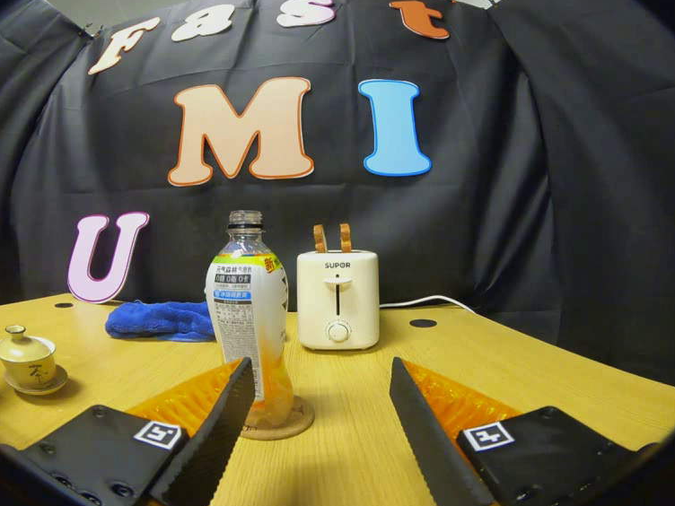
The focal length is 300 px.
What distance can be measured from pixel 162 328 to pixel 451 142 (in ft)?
2.545

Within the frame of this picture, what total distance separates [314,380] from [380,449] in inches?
6.09

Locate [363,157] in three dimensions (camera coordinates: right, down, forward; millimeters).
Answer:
(63, -259, 661)

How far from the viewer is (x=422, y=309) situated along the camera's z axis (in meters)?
0.647

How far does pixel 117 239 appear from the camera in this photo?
684 millimetres

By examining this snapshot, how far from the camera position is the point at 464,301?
0.657 metres

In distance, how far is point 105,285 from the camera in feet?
2.053

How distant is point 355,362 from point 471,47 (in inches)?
39.22

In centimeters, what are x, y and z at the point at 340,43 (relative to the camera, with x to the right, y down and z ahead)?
(1.5, -70.6, 65.3)

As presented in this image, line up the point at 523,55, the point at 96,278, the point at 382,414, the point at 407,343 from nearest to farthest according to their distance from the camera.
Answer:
the point at 382,414 → the point at 407,343 → the point at 523,55 → the point at 96,278

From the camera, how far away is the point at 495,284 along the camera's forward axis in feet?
2.070

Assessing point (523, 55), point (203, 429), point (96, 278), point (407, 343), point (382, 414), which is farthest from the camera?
point (96, 278)

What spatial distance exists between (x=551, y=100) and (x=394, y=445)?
85.8 cm

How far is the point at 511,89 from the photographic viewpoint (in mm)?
585

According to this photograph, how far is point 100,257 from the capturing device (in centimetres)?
68.5

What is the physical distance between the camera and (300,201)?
67.6 centimetres

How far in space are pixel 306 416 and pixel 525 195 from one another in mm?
694

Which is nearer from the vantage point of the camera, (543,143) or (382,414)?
(382,414)

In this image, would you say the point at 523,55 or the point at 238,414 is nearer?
the point at 238,414

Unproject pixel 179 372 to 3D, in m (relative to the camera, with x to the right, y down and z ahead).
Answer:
(-0.205, 0.183, 0.313)

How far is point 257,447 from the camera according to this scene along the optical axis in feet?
0.597

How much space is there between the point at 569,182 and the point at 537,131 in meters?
0.184
